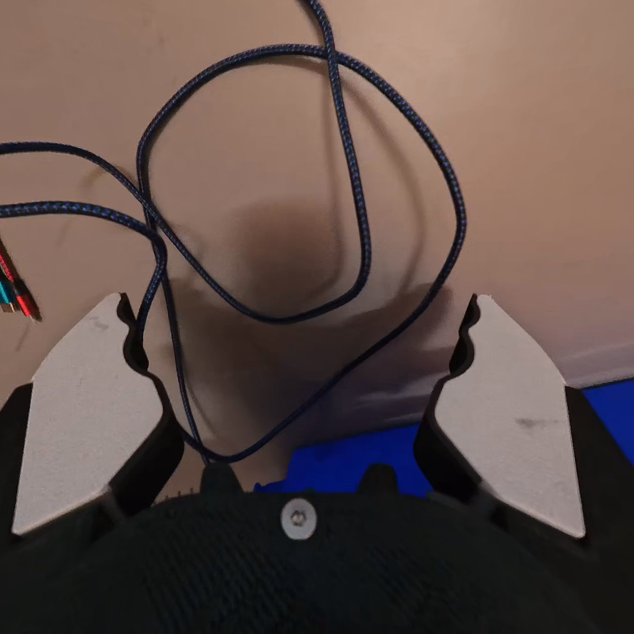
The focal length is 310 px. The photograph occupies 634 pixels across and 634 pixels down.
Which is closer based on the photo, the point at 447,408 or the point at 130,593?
the point at 130,593

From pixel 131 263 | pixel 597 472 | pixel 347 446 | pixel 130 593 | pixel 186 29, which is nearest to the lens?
pixel 130 593

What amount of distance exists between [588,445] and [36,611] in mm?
98

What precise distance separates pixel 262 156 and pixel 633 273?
0.177 meters

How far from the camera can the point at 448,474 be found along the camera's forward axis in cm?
7.0

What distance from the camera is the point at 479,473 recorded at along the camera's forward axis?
2.52 inches

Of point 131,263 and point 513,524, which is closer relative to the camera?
point 513,524

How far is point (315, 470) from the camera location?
20.2 centimetres

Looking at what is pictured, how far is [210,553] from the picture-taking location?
0.047 metres

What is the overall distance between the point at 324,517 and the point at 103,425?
50mm

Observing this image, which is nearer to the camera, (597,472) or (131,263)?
(597,472)

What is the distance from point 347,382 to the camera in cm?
19.7

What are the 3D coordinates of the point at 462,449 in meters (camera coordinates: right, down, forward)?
(0.029, 0.027, 0.068)

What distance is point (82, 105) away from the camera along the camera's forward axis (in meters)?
0.133

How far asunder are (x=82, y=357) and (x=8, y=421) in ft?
0.067

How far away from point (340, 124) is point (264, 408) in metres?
0.171

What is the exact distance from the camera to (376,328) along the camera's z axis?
0.581 ft

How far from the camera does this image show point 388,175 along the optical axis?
0.456 feet

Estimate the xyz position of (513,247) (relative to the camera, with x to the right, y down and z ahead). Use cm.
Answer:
(9.0, -3.3, 15.0)

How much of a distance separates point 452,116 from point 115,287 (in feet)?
0.634

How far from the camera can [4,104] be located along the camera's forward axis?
13.5 cm

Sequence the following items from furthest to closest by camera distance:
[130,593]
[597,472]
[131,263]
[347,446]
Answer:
[347,446] > [131,263] > [597,472] > [130,593]

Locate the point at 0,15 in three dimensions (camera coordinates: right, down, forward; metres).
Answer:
(-0.135, -0.129, 0.119)
